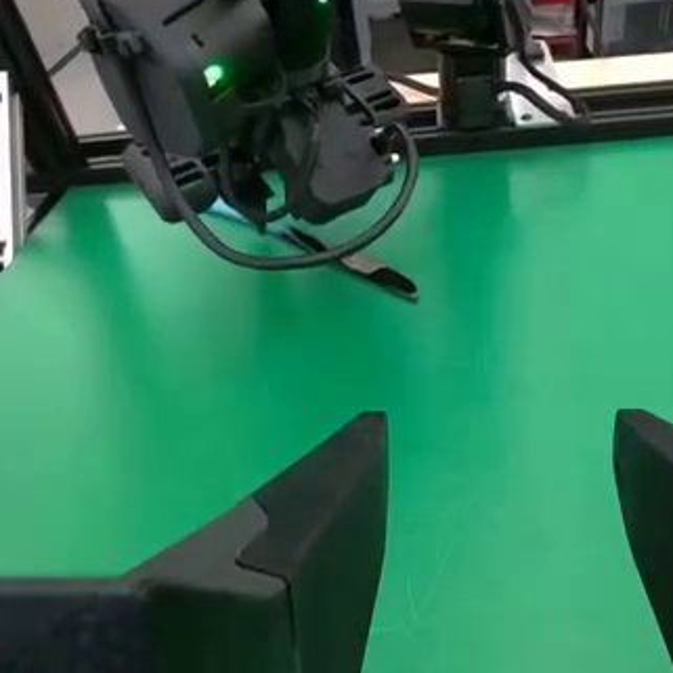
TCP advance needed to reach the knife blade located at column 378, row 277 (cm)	33.4
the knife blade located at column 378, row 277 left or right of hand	left
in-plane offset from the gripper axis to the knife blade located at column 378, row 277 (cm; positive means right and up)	(-5.1, -7.8)
